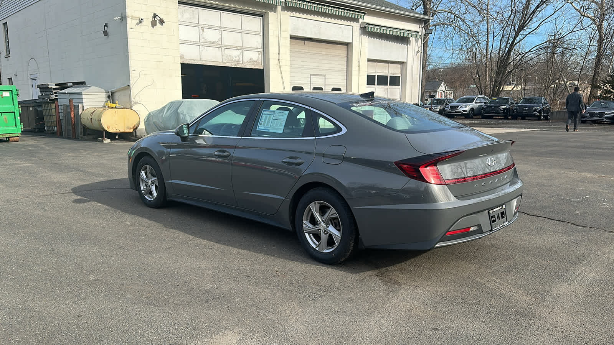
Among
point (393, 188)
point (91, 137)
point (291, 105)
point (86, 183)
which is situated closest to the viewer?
point (393, 188)

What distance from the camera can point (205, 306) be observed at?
11.0 feet

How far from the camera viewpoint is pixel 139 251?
447cm

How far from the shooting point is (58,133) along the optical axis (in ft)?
55.1

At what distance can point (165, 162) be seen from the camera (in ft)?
19.0

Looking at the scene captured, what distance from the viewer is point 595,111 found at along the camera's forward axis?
2658 centimetres

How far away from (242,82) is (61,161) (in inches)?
379

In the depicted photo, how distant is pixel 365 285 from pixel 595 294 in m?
1.73

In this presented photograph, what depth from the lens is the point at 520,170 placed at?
30.2 feet

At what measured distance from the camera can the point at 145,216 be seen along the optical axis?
5.74m

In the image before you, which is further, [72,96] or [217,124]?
[72,96]

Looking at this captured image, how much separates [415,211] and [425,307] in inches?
28.2

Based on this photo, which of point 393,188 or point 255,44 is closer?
point 393,188

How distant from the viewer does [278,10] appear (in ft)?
63.3

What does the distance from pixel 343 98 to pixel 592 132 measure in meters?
18.6

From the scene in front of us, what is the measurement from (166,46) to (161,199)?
11.6 m

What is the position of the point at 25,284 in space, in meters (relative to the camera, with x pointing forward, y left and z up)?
(3.67, 2.20, -0.88)

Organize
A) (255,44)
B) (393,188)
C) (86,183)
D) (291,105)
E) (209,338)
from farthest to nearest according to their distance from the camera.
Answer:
(255,44) > (86,183) > (291,105) > (393,188) > (209,338)

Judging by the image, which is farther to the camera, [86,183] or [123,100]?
[123,100]

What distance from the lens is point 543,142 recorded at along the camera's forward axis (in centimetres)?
1488

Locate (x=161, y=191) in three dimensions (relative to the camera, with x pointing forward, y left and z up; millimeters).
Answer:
(5914, 1827, -234)

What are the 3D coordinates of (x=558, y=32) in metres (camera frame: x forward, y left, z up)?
(38.78, -20.71, 11.57)

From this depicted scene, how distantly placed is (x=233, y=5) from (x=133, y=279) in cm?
1575
